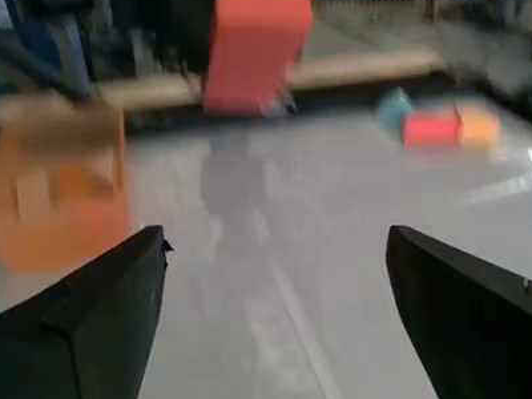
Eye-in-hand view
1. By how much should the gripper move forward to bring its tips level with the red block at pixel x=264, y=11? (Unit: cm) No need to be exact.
4 cm
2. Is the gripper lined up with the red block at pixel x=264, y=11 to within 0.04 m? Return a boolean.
False
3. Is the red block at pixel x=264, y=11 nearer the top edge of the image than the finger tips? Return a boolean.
True
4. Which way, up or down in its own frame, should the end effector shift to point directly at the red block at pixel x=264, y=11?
Up
